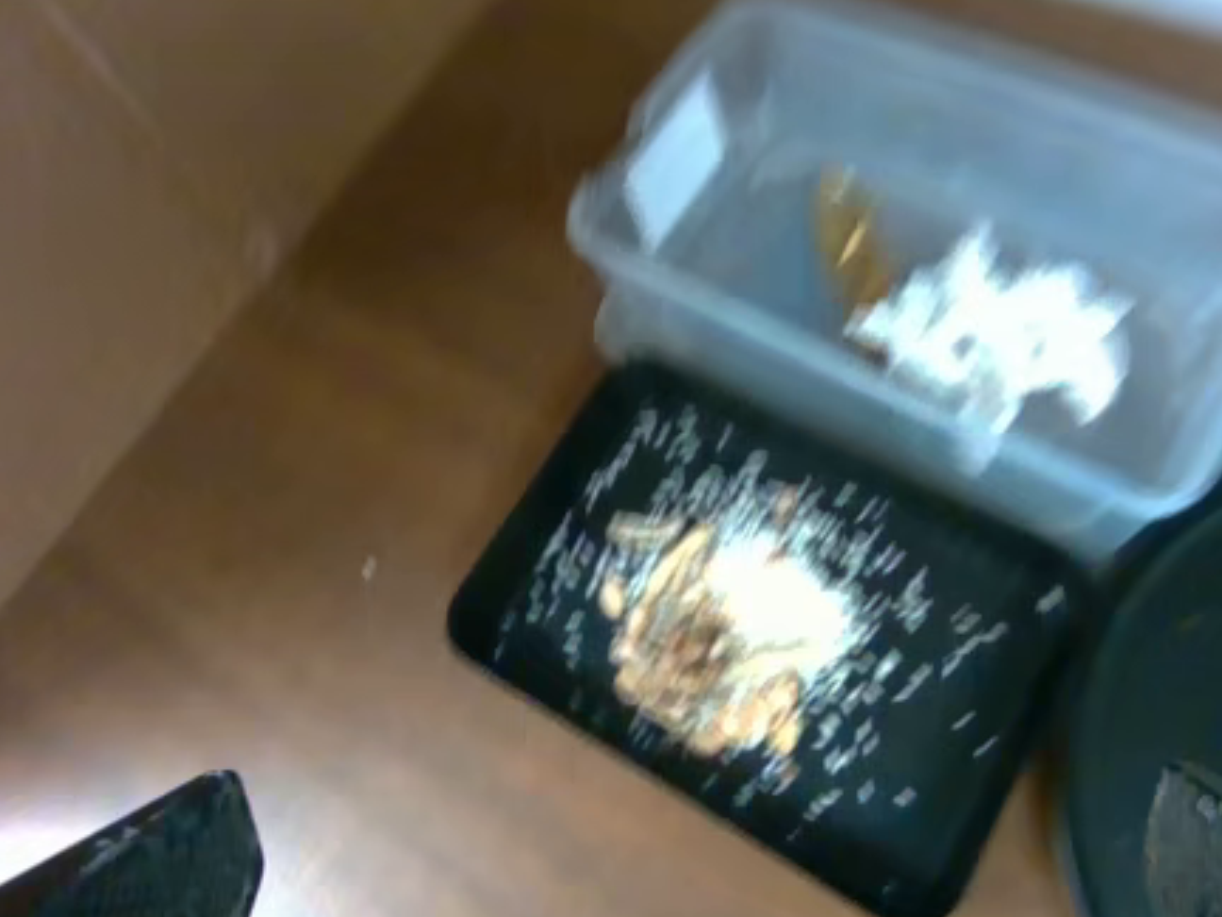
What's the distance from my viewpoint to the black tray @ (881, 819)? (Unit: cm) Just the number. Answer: 42.7
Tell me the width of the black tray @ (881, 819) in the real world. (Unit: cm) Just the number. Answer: 18.9
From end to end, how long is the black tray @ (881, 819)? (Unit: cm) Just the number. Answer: 27.9
